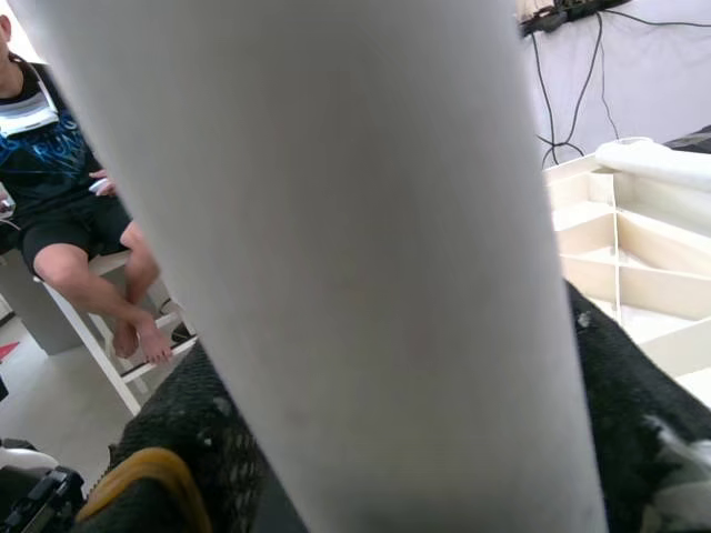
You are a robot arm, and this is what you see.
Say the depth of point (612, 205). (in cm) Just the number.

43.7

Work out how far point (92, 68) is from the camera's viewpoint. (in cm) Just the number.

5.2

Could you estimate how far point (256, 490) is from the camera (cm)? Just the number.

6.9

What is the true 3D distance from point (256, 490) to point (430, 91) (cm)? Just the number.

6.2

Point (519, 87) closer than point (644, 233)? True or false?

True.

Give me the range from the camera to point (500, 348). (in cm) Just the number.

5.5

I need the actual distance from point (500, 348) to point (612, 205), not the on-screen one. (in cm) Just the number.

45.3

